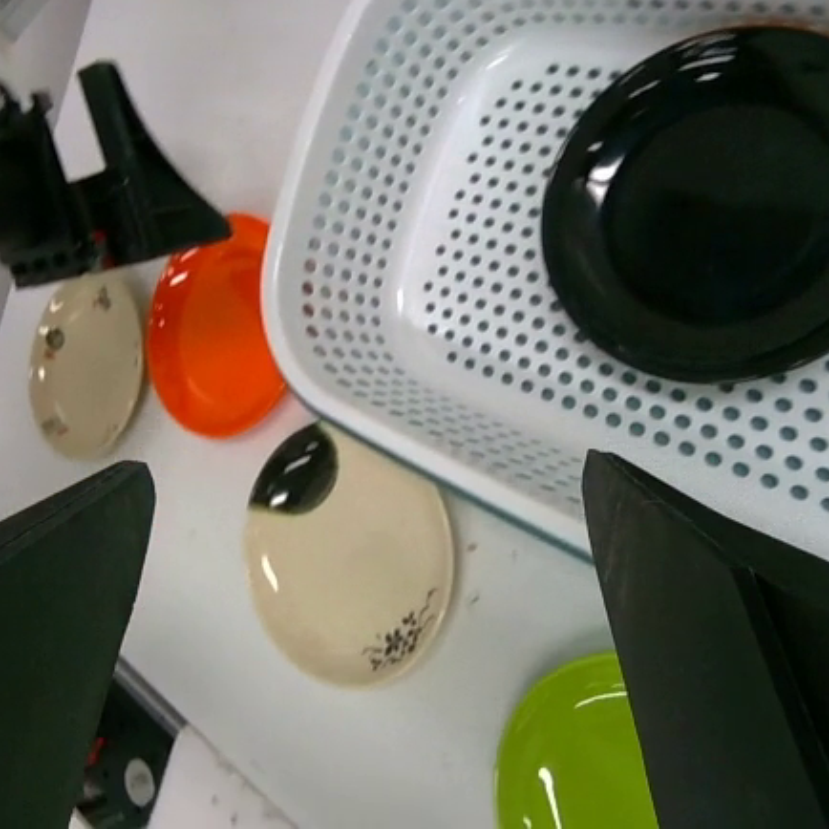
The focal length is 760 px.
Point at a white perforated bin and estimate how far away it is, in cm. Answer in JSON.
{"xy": [421, 331], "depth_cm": 42.1}
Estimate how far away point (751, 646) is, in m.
0.08
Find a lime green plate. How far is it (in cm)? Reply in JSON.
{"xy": [570, 766], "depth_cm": 34.6}
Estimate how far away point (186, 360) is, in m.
0.53
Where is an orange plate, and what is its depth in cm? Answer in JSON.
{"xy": [218, 381], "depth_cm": 51.2}
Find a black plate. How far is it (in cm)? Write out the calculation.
Location: (740, 203)
Edges: (682, 42), (791, 366)
Apparent size = sqrt((791 - 682)**2 + (366 - 42)**2) = 342 px
True size ~ 14.5 cm
Depth = focal length * true size / apparent size = 760 * 14.5 / 342 = 32.2 cm
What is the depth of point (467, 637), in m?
0.39
